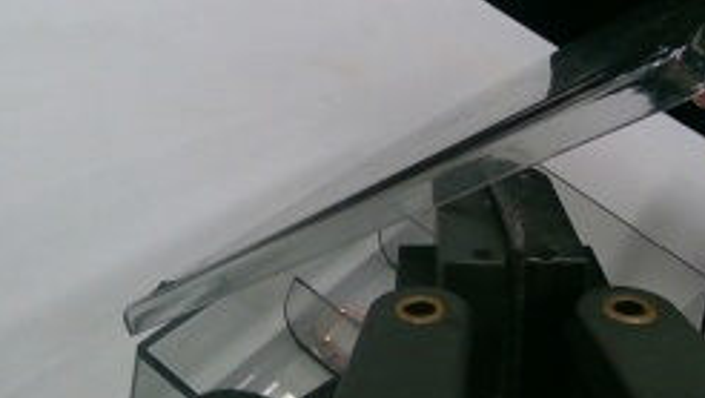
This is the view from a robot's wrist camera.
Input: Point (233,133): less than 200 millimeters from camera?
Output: no
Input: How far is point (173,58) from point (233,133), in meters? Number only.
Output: 0.059
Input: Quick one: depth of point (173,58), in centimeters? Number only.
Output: 31.5
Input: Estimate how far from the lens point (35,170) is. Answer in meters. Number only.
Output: 0.233
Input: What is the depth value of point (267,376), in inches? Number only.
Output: 7.7
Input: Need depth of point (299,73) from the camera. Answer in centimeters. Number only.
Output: 34.8
